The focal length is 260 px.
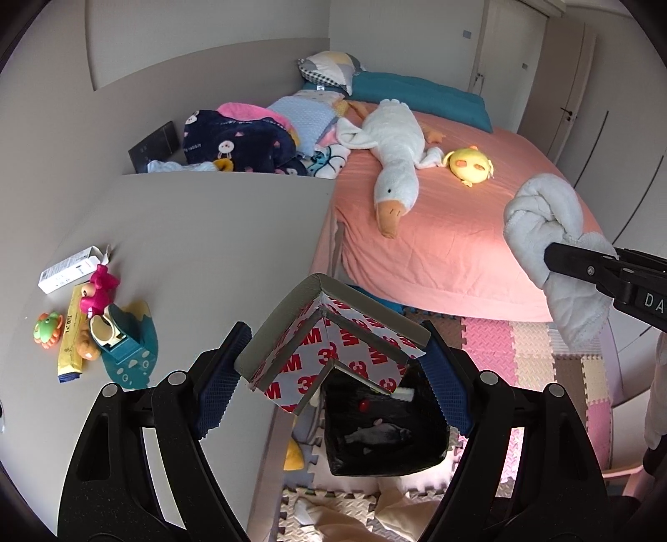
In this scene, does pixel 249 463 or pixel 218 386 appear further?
pixel 249 463

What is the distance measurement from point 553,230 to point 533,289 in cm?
96.7

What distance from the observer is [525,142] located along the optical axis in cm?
150.0

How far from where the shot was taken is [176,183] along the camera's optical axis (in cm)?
36.5

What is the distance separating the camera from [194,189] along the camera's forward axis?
1.148 ft

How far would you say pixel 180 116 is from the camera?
1.765ft

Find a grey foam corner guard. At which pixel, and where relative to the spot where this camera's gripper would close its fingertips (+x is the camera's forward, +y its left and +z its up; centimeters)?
[334, 333], offset (-2.1, 0.0, 0.5)

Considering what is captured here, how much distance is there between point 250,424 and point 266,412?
0.017 meters

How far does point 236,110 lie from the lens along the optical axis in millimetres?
565

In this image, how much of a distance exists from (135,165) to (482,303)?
1.253 metres

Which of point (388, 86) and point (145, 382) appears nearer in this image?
point (145, 382)

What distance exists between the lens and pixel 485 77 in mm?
2583

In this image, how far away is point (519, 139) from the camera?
152.0 cm

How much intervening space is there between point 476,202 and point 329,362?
3.145 ft

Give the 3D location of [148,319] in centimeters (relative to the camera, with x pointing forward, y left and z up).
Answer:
(21.2, 19.4, -5.6)

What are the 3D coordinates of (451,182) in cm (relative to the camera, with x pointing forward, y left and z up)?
(91.1, -46.1, 32.9)

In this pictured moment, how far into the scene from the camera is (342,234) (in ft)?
2.512

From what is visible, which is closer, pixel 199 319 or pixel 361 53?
pixel 199 319
